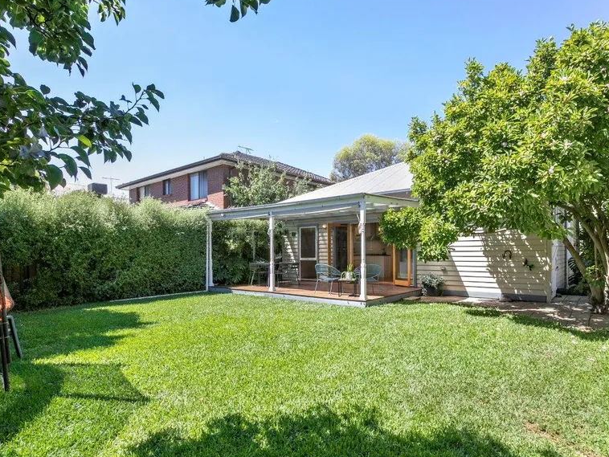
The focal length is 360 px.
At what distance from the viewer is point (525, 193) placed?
232 inches

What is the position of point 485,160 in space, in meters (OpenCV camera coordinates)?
(3.26, -1.23, 6.50)

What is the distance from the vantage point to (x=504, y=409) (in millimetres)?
3560

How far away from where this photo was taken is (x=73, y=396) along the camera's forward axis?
387 centimetres

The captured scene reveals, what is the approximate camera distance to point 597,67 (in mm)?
5958

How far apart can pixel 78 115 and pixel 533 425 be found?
4.30 m

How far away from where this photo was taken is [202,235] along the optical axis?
13.5 meters

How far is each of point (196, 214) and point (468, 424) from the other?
38.4 feet

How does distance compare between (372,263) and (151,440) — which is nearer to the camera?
(151,440)

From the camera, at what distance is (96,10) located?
3.26m

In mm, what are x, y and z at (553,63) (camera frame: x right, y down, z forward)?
(4836, -3193, 7018)

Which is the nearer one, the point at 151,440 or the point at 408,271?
the point at 151,440

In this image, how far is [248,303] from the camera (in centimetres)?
993

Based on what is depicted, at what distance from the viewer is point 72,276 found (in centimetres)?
1020

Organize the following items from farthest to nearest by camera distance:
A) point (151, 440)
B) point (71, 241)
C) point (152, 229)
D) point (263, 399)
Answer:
point (152, 229) > point (71, 241) > point (263, 399) > point (151, 440)

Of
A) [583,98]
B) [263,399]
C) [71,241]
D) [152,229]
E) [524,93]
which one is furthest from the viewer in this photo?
[152,229]

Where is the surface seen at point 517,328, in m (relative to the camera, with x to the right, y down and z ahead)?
(3.96, 1.86, 6.72)

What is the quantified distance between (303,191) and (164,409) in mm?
18331

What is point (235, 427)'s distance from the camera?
10.5ft

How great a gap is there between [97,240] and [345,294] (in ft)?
24.8

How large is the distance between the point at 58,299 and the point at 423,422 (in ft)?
34.5

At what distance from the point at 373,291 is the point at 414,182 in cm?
380

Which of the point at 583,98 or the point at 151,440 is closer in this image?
the point at 151,440
